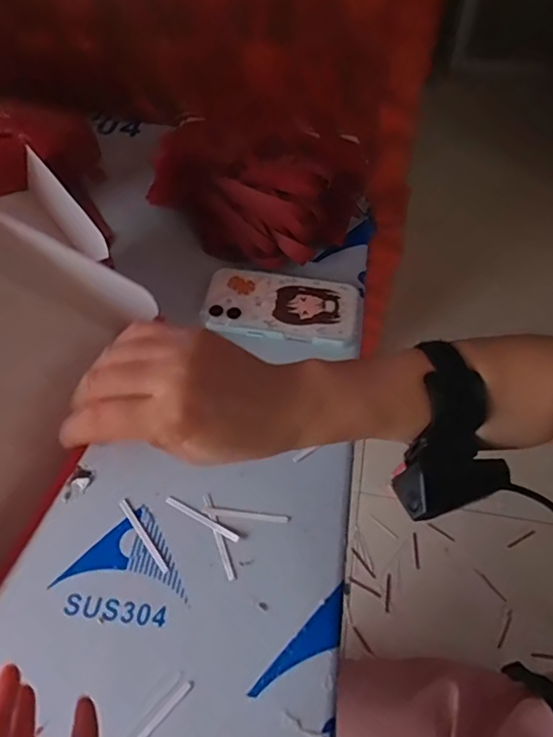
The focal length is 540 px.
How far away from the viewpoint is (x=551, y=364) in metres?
0.328

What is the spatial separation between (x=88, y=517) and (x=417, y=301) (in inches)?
60.31

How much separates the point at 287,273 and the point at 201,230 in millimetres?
103

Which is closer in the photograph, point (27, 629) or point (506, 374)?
point (506, 374)

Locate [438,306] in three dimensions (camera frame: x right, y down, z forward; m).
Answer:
(0.549, -0.213, 1.796)

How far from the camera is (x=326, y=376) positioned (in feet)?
1.039

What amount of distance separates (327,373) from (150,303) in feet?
0.369

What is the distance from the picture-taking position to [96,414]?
26.2 cm

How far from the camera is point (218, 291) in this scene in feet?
1.780

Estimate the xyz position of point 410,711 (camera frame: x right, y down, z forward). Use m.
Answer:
(0.121, 0.304, 0.517)

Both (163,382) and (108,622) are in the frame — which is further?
(108,622)

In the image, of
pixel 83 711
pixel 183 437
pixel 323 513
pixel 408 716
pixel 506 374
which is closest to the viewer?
pixel 183 437

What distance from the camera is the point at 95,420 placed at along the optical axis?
26.2cm

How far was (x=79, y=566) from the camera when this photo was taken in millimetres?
429

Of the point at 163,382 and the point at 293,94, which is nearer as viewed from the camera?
the point at 163,382

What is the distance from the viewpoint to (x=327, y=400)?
30.8cm

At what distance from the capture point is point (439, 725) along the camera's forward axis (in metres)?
0.510

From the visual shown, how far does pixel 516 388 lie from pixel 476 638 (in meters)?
0.826

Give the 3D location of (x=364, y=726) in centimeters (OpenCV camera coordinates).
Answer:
(7.9, 31.6, 51.7)

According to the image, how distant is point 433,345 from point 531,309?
143.7 centimetres

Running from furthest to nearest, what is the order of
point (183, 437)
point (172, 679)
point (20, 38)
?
point (20, 38) > point (172, 679) > point (183, 437)

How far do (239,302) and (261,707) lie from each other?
1.073 feet

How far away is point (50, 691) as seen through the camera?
0.387 meters
